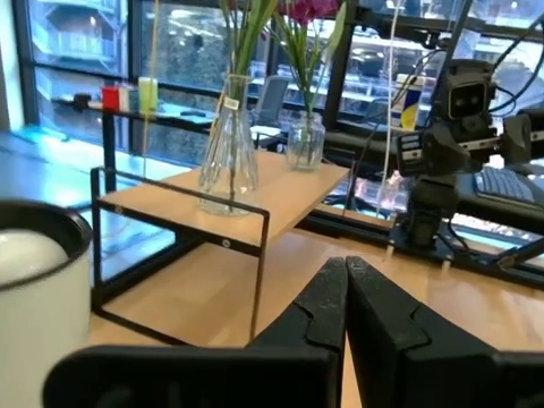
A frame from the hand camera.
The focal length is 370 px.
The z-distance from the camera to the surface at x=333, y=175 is 2.1 feet.
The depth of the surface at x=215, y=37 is 10.7 feet.
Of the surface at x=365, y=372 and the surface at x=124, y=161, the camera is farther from the surface at x=124, y=161.
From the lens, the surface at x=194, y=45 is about 11.0 feet away.
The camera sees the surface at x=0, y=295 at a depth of 0.6 feet.
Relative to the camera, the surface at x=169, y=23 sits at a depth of 11.1 feet.
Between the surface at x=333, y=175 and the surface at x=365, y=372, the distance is 1.8 feet.
